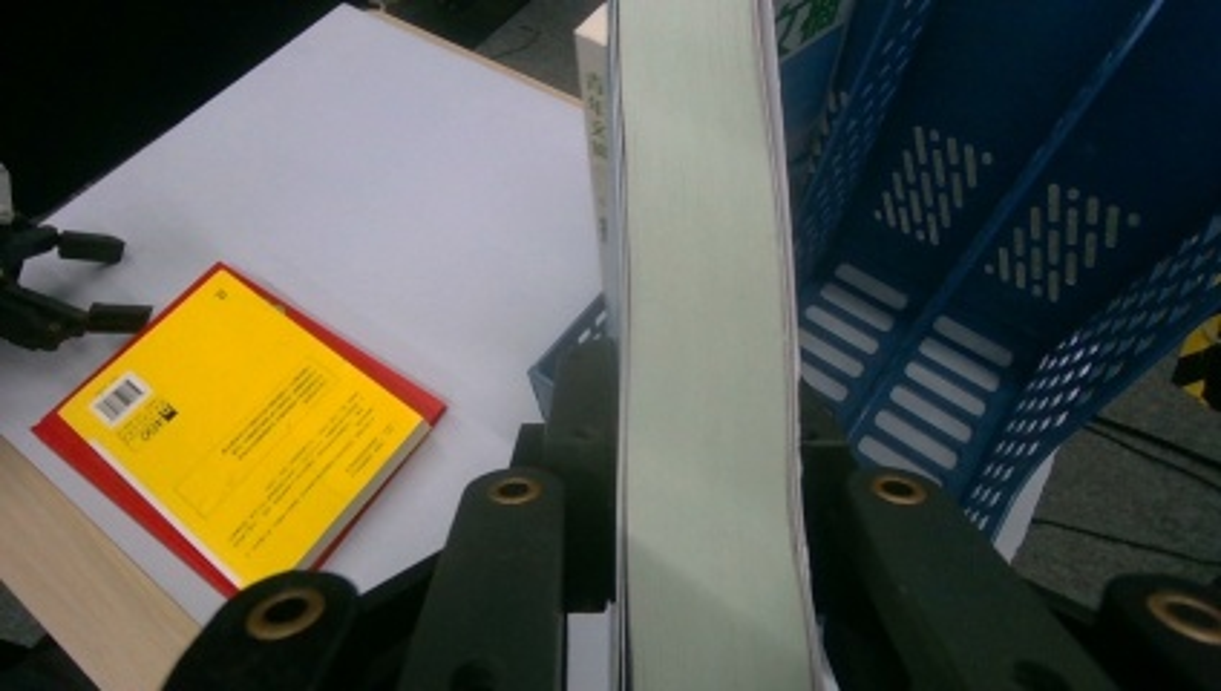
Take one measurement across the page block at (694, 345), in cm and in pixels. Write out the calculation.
True size: about 2.1 cm
Edge pixels: (620, 350), (796, 340)
Size in the image = sqrt((796 - 620)^2 + (350 - 340)^2) = 176 px
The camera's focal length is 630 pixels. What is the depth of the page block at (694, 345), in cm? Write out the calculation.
Depth = focal length * true size / size in the image = 630 * 2.1 / 176 = 7.5 cm
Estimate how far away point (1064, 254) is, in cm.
38.1
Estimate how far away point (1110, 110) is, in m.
0.31
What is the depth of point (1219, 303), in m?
0.24
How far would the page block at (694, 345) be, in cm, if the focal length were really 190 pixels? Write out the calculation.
Depth = focal length * true size / size in the image = 190 * 2.1 / 176 = 2.3 cm
